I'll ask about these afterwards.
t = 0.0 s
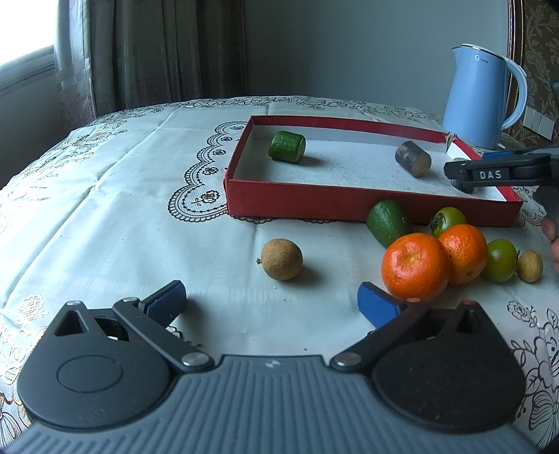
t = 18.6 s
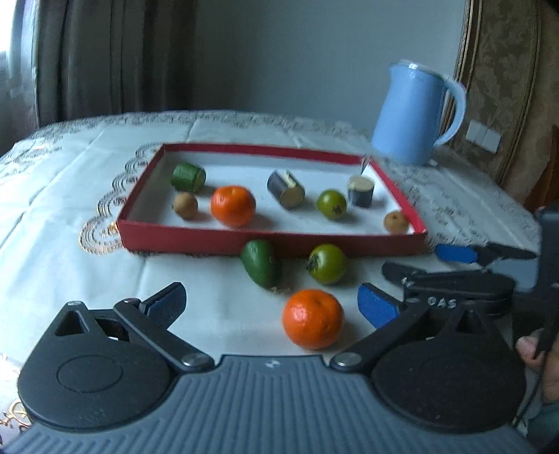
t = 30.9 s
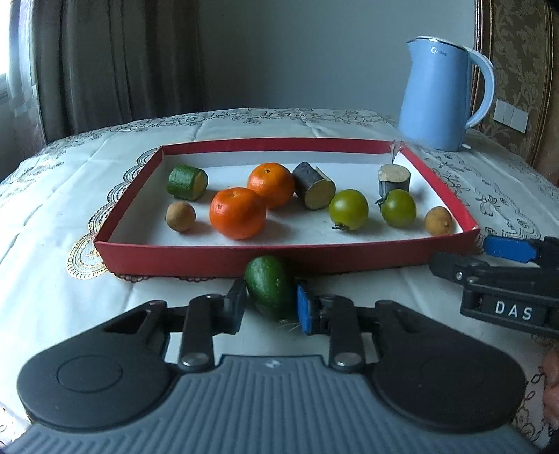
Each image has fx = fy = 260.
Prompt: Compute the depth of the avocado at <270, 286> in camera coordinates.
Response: 14.6 cm.

